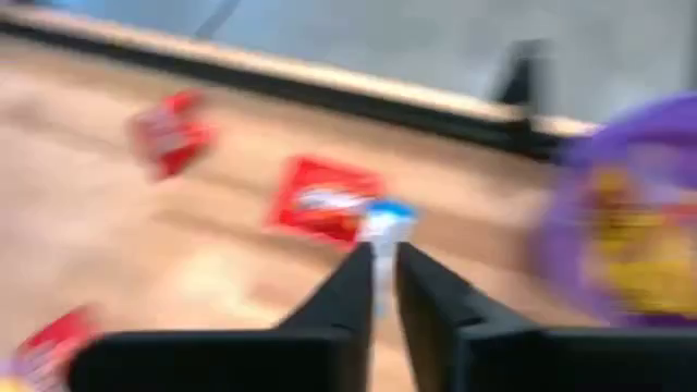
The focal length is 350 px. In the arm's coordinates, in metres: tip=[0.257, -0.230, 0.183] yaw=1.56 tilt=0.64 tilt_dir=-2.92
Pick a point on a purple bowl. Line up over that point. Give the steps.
Purple bowl: pixel (657, 131)
Spot straight below the gripper: (407, 278)
Error right in the picture ≈ 0.155 m
Error up in the picture ≈ 0.084 m
Picture right, in the arm's axes = (cos(yaw), sin(yaw)) = (cos(1.56), sin(1.56)) = (0.011, 1.000)
Picture up, in the arm's axes = (-sin(yaw), cos(yaw)) = (-1.000, 0.011)
Move = error right × picture right + error up × picture up = 0.155 × (0.011, 1.000) + 0.084 × (-1.000, 0.011) = (-0.082, 0.156) m
New position = tip + move = (0.257, -0.230) + (-0.082, 0.156) = (0.175, -0.074) m
Distance to move = √((-0.082)² + 0.156²) = 0.176 m
Already lined up (within 0.02 m)? 0.176 ≥ 0.02, so no
